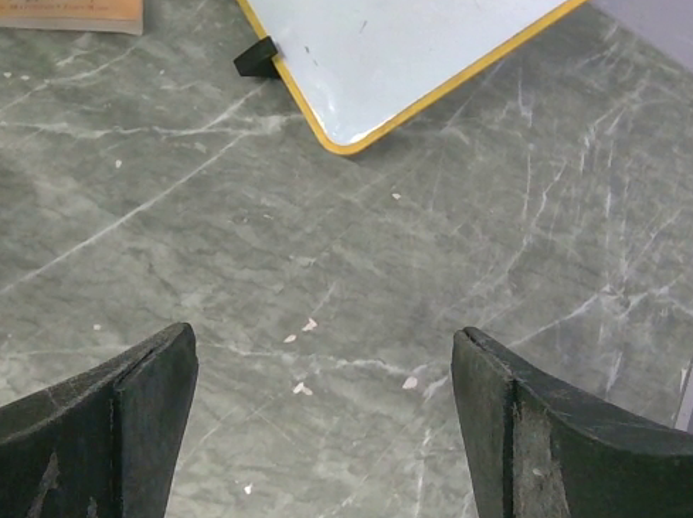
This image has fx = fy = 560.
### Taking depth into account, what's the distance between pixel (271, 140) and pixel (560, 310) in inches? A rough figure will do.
~10 inches

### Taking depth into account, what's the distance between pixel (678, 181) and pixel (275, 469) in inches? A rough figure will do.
~16 inches

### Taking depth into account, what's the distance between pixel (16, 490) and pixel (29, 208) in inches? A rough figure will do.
~13 inches

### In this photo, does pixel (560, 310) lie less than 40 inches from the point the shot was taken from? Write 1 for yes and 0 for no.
1

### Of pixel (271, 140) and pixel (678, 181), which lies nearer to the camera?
Pixel (271, 140)

